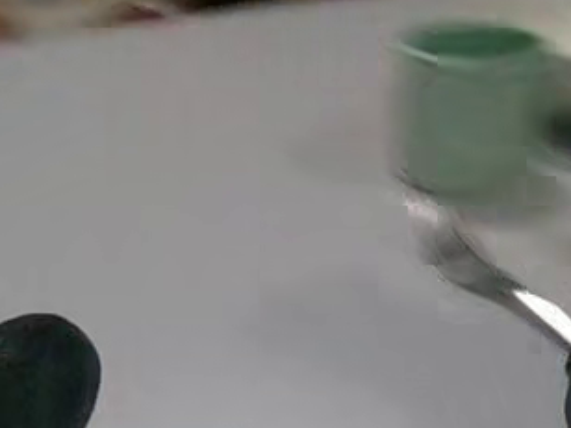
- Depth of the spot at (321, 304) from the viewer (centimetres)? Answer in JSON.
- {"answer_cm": 34.3}
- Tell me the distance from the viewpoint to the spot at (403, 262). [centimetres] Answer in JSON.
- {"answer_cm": 36.8}
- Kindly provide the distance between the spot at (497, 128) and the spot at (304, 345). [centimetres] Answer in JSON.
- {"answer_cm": 17.8}
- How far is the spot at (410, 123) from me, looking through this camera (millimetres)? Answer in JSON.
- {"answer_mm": 416}
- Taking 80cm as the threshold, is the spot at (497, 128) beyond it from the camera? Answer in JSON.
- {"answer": false}
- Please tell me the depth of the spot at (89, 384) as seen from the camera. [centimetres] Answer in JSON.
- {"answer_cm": 9.8}
